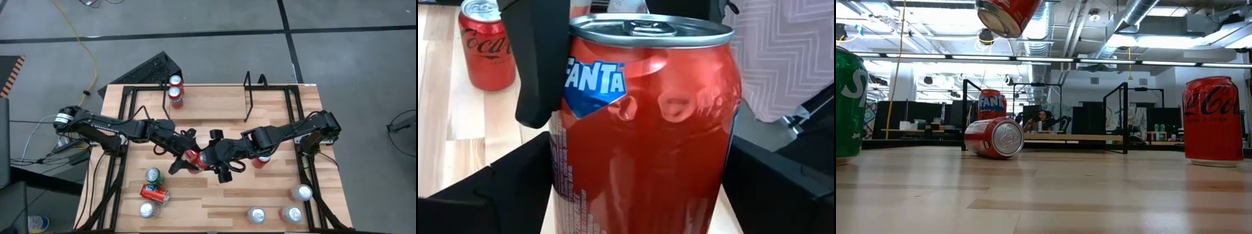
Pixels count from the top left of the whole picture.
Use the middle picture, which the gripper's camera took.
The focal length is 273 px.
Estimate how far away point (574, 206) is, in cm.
8.7
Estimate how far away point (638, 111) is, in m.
0.072
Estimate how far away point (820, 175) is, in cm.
7.0
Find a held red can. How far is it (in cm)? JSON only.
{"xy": [646, 128], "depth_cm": 7.3}
